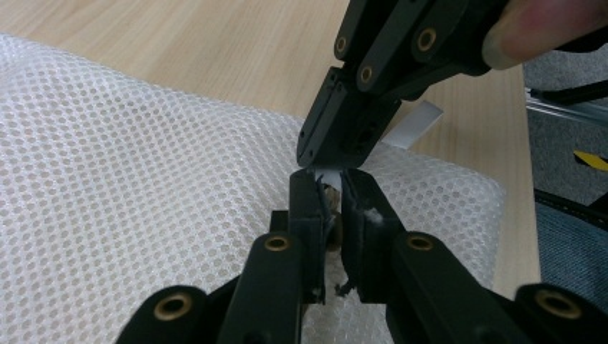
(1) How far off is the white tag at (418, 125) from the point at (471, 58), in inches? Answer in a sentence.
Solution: The distance is about 2.5 inches.
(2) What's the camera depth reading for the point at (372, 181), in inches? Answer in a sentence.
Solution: Its depth is about 3.5 inches.
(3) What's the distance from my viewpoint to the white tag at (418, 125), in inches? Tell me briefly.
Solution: Approximately 5.2 inches.
